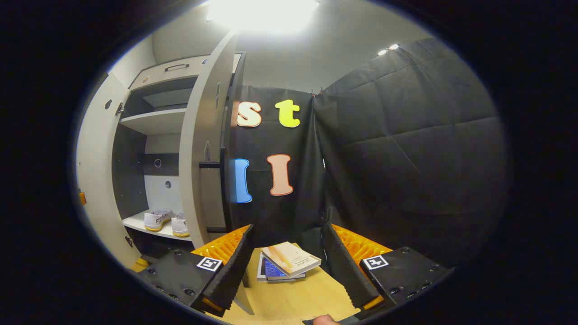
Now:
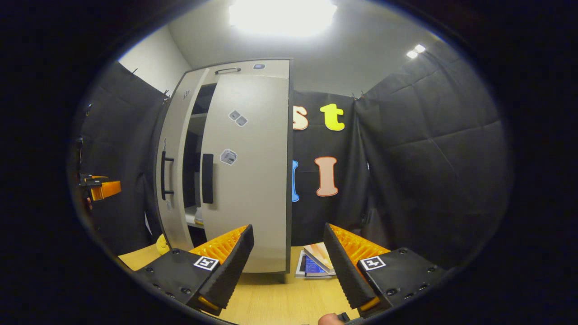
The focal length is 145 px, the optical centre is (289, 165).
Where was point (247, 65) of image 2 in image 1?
[197, 60]
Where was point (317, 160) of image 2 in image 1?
[269, 158]
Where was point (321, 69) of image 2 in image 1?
[282, 64]
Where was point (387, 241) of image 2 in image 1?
hidden
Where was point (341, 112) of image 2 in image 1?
[297, 108]
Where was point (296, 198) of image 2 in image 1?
[249, 199]
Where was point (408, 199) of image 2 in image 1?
[368, 198]
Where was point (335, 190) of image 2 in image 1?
[290, 189]
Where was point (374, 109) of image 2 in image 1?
[331, 105]
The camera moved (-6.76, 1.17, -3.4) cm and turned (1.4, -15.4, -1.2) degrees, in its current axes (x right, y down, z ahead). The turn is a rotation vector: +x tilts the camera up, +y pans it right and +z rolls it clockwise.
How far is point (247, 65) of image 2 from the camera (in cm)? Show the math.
Same point in image 1: (197, 60)
Lens distortion: too large to triangulate
Depth by eye ~ 44.1 cm
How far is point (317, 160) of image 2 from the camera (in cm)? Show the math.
Same point in image 1: (269, 158)
Lens distortion: small
With the camera's turn undone = (269, 158) rotated by (-1.4, 15.4, 1.2) degrees = (308, 162)
Shift in x = 308 - 317 = -9 px, too small to triangulate
Depth by eye ~ 99.5 cm
